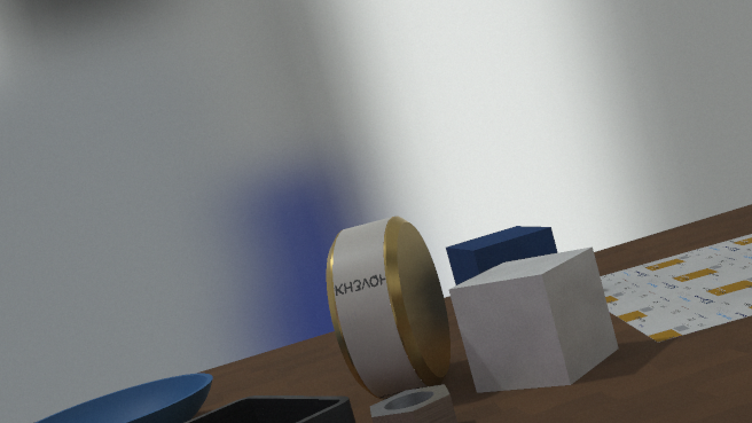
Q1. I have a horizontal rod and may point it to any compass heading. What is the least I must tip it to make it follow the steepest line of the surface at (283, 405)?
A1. roughly 89 degrees

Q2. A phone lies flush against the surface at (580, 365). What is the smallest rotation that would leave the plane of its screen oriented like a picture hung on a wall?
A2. roughly 0 degrees

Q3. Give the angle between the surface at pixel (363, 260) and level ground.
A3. roughly 47 degrees

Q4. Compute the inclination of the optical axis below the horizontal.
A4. roughly 3 degrees

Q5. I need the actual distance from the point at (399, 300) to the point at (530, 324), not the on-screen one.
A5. roughly 0.06 m

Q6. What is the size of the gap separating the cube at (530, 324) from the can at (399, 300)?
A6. roughly 0.02 m

